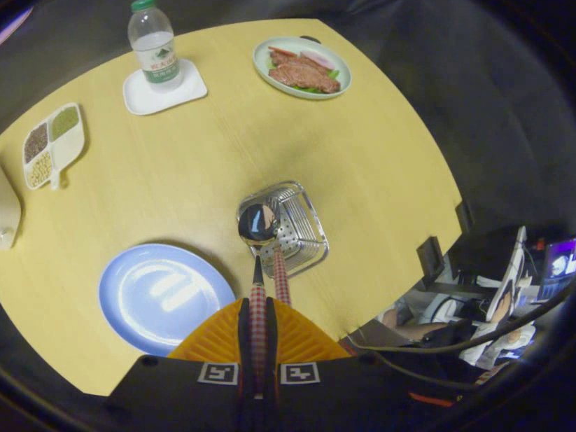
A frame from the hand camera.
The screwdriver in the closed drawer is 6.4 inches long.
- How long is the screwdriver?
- 6.4 inches
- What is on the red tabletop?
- The tabletop is light yellow, not red
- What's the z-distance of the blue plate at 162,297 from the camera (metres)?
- Approx. 0.273 m
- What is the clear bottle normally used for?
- Holding drinks
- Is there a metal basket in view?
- Yes, there is
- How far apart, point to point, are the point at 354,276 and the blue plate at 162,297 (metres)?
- Approx. 0.303 m
